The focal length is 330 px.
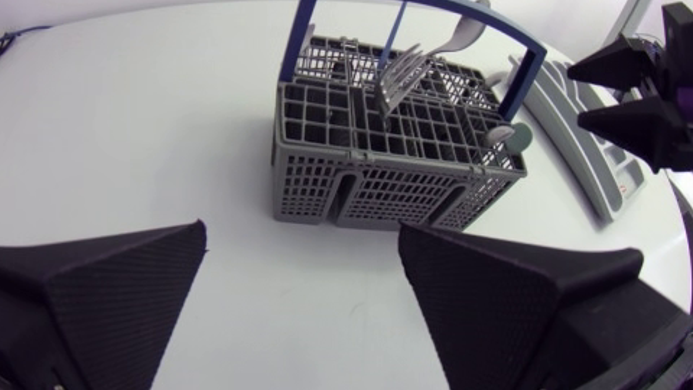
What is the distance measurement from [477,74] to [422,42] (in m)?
0.29

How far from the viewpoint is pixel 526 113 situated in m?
0.53

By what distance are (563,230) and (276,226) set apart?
1.314ft

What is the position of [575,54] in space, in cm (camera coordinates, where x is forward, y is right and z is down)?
(106.5, 102.0, -54.3)

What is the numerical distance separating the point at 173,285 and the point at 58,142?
0.37m

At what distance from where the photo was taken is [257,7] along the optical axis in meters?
0.52

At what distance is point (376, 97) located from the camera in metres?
0.26

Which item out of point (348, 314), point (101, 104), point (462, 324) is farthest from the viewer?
point (101, 104)

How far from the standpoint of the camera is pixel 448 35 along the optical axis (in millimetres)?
618

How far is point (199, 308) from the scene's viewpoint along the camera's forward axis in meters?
0.25

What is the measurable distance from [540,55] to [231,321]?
0.35 meters

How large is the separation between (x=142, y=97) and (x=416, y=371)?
1.463ft

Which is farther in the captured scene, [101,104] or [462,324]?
[101,104]

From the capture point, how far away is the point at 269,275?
11.28 inches

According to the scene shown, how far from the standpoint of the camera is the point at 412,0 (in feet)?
0.64

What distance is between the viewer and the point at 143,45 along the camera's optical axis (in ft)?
1.31

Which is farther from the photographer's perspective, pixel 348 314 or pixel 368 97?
pixel 348 314

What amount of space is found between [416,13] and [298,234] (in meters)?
0.58

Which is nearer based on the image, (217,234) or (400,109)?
(400,109)

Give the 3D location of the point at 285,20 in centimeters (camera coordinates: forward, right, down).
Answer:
(50.6, -10.2, -30.2)

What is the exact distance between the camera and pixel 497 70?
59.3 centimetres

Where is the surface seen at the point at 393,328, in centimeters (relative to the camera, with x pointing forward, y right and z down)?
(28.8, 4.6, 12.6)

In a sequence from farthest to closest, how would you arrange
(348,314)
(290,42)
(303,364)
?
(348,314), (303,364), (290,42)
